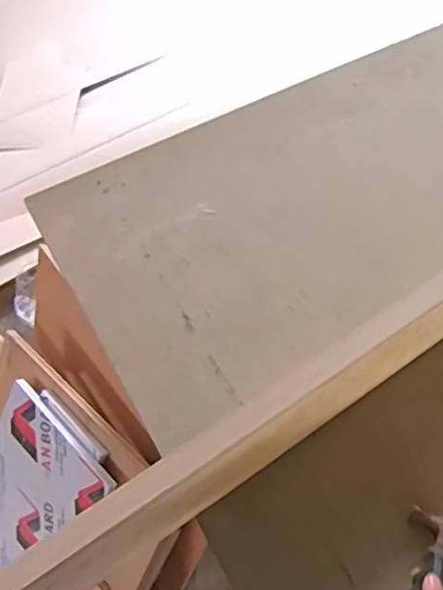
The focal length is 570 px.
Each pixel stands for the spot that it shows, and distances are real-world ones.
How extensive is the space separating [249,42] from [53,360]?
1.46 m

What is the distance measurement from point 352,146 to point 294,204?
0.472 ft

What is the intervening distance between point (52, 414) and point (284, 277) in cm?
60.4

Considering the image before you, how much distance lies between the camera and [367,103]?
951 millimetres

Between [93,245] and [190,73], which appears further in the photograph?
[190,73]

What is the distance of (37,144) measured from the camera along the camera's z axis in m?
1.99

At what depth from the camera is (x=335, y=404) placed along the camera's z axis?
25.49 inches

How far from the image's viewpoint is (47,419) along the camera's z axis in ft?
3.77

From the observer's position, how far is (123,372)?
73.5cm

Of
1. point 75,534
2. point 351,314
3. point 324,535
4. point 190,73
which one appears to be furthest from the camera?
point 190,73

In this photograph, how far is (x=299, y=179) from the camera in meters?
0.89

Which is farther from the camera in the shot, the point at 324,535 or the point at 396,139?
the point at 396,139

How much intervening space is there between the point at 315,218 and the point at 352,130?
7.14 inches

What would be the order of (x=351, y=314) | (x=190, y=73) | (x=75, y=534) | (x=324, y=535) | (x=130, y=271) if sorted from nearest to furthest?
(x=75, y=534)
(x=324, y=535)
(x=351, y=314)
(x=130, y=271)
(x=190, y=73)

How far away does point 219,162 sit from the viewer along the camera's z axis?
0.91m

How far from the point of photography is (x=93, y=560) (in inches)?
21.32

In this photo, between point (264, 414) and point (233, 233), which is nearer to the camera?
point (264, 414)

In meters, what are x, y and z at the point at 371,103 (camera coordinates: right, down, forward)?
(0.252, -0.314, 0.948)

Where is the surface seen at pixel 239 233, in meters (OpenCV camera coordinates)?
(0.030, -0.088, 0.850)

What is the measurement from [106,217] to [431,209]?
18.64 inches

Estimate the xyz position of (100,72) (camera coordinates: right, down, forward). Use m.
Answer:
(-0.395, -0.745, 2.096)

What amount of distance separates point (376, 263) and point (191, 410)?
12.81 inches

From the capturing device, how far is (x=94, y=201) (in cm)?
89.1
